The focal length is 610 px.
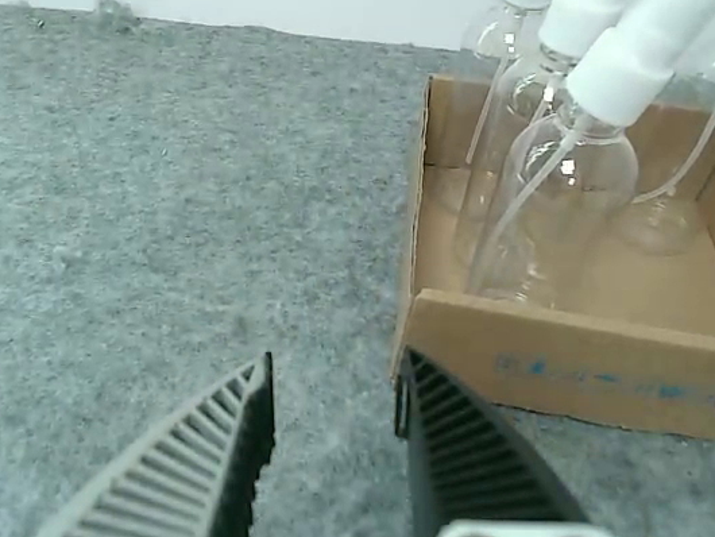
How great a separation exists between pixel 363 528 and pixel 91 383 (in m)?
0.131

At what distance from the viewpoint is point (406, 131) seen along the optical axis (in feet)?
1.339

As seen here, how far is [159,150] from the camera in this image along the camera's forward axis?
0.373 metres

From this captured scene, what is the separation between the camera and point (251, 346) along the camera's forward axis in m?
0.277

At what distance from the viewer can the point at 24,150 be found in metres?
0.362

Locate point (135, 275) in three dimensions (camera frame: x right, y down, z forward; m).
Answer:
(-0.112, 0.004, 0.303)

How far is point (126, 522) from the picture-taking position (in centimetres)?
8.2

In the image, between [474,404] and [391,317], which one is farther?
[391,317]

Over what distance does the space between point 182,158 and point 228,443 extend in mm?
300

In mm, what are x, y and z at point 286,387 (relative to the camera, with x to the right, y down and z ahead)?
(-30, 51, 260)

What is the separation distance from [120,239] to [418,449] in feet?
0.847

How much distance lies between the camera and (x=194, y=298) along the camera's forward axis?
0.297 meters

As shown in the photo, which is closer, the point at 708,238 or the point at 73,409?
the point at 73,409

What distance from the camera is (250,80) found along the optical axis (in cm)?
43.6

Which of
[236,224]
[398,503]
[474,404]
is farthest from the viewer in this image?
[236,224]

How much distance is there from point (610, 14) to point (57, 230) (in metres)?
0.277

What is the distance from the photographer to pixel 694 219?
1.177 feet

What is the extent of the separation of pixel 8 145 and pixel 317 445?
0.894 ft

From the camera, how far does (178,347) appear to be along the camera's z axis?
27.5 centimetres

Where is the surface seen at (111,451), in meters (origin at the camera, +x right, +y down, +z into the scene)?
(-0.097, 0.072, 0.238)

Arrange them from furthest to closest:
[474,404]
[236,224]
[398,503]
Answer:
[236,224], [398,503], [474,404]

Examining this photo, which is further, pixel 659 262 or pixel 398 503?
pixel 659 262

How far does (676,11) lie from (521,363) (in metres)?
0.127
